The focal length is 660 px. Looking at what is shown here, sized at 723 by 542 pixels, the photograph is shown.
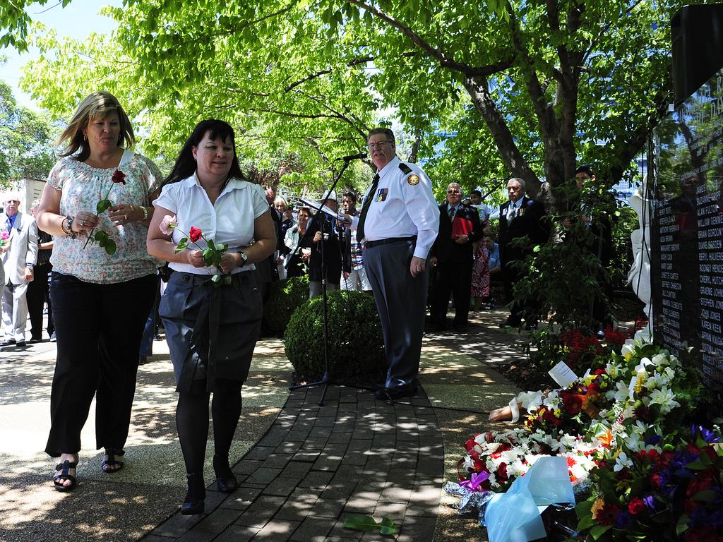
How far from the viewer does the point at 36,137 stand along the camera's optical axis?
5550 cm

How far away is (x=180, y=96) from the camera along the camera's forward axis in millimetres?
9211

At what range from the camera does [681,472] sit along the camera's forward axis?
2254 millimetres

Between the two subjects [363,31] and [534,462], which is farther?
[363,31]

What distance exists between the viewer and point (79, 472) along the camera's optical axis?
400cm

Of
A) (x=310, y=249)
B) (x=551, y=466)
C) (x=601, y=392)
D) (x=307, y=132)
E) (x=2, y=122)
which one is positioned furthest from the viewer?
(x=2, y=122)

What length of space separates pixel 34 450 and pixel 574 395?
3506mm

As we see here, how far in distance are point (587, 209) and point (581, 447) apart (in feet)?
9.63

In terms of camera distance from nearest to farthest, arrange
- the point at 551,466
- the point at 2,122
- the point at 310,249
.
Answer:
the point at 551,466, the point at 310,249, the point at 2,122

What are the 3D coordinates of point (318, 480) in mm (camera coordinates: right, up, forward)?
(-246, -1210, 3830)

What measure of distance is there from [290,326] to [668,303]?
12.6 ft

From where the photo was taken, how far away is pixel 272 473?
12.9 feet

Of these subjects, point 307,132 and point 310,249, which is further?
point 307,132

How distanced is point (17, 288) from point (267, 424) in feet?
21.2

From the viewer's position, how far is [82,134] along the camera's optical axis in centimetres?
408

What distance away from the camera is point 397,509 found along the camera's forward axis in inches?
133

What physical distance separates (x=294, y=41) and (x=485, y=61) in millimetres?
3706

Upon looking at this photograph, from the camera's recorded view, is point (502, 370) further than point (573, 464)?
Yes

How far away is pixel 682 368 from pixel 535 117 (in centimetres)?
1215

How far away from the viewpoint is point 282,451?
4375 mm

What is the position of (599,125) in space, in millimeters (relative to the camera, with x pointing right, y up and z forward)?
(4027, 2452, 11234)

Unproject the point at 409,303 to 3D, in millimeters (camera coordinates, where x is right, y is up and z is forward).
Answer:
(421, -280, 5789)

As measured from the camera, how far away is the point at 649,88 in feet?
37.5
